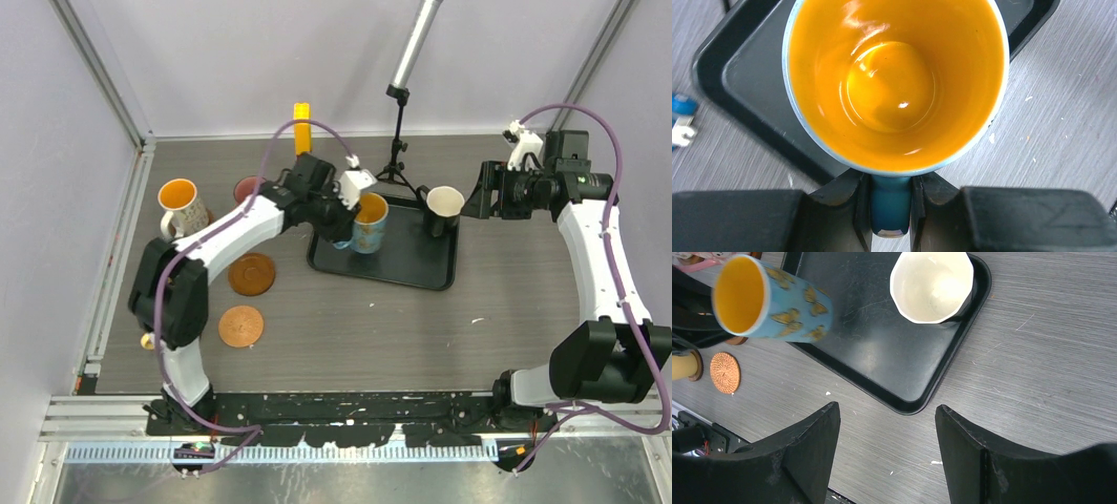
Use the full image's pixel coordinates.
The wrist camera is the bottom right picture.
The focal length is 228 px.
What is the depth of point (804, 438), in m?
0.090
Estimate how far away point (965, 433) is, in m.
0.094
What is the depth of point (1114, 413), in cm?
27.2
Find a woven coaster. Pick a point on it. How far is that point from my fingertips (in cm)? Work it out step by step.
Where the fingertips would meet: pixel (887, 408), depth ≈ 14.9 cm
Woven coaster: pixel (725, 372), depth ≈ 52.7 cm
Forward = object depth - fingertip depth = 52.7 - 14.9 = 37.8 cm
Right of the fingertips ≈ -38.7 cm
Down from the fingertips ≈ -3.6 cm
Straight-line distance = √(forward² + right² + down²) = √(37.8² + (-38.7)² + (-3.6)²) = 54.2 cm
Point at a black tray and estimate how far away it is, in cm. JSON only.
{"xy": [882, 352], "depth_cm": 37.5}
